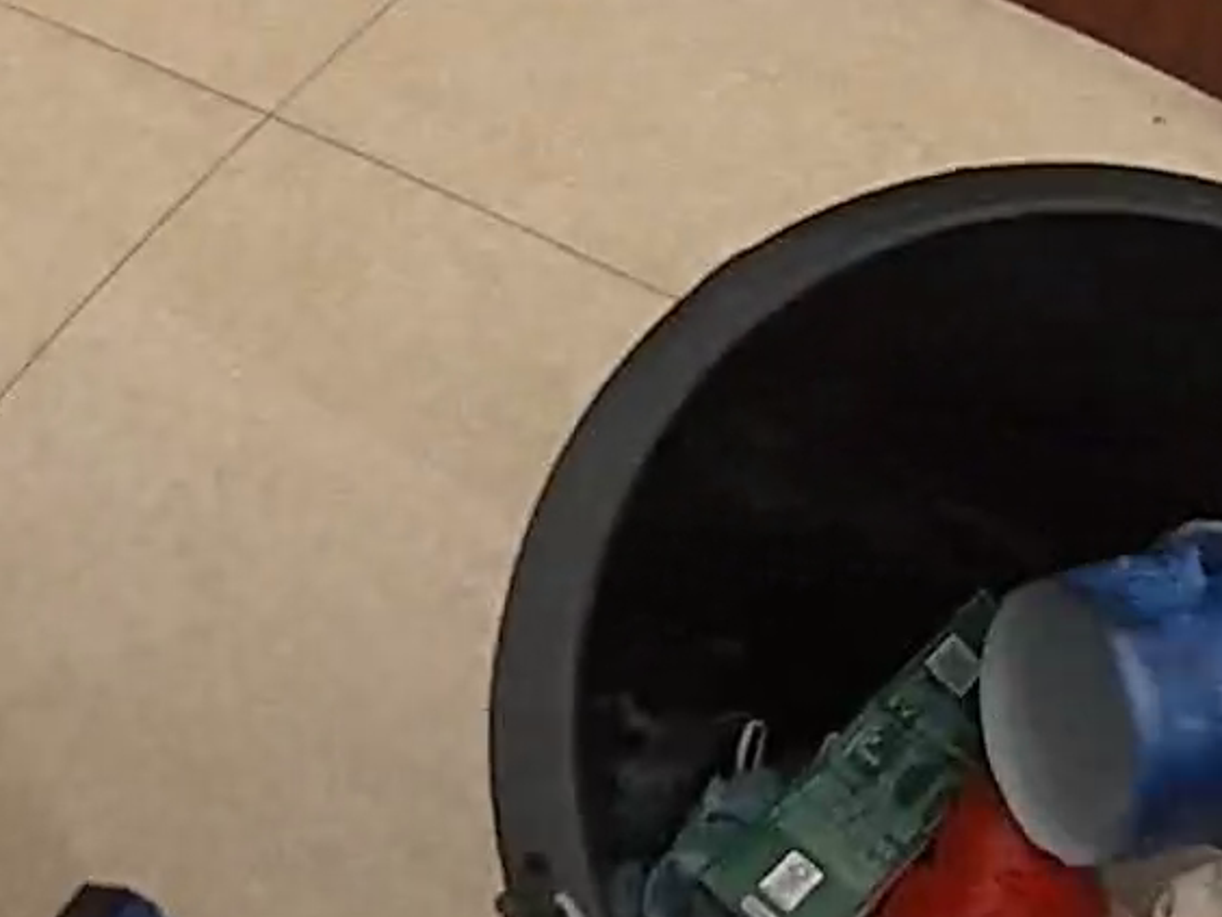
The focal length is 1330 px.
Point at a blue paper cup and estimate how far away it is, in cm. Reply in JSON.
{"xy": [1162, 694], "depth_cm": 28.4}
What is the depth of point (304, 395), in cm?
50.8
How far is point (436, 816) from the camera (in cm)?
43.2
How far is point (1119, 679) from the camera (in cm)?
28.9
